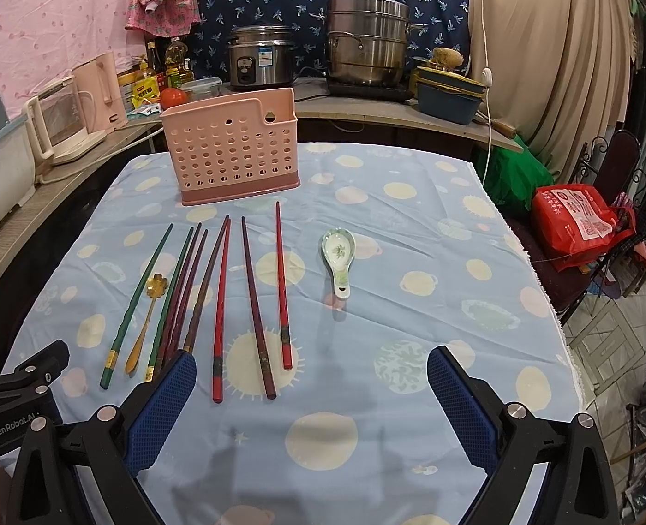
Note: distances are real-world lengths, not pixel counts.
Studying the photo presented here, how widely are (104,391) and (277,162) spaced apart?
14.11 inches

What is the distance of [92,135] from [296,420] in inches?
30.92

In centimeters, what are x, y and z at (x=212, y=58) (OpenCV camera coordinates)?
(-50.3, -96.1, 101.3)

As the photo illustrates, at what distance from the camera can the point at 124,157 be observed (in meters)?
0.578

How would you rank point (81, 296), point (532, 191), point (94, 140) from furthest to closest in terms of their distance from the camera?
point (532, 191), point (94, 140), point (81, 296)

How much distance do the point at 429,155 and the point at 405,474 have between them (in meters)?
0.572

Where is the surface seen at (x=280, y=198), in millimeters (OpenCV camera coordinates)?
(-59, -91, 396)

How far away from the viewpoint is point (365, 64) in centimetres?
72.1

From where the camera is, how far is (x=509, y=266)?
31.0 centimetres

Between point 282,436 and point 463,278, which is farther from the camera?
point 463,278

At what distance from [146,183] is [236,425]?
471 mm

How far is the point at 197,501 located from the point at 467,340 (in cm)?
26.5

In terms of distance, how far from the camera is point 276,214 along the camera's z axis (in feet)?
1.206

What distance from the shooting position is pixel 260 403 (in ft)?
0.643

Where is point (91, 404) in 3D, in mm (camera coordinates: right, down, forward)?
(-209, 127, 170)

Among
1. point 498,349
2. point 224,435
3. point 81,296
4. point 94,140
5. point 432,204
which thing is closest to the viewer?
point 224,435

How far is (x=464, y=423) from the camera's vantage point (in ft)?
0.243

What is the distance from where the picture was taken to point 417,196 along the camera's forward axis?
16.24 inches

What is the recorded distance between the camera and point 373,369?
0.219 m

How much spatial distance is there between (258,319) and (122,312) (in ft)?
0.513

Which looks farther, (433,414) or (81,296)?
(81,296)

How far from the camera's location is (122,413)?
2.35 inches

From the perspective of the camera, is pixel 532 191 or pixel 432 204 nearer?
pixel 432 204
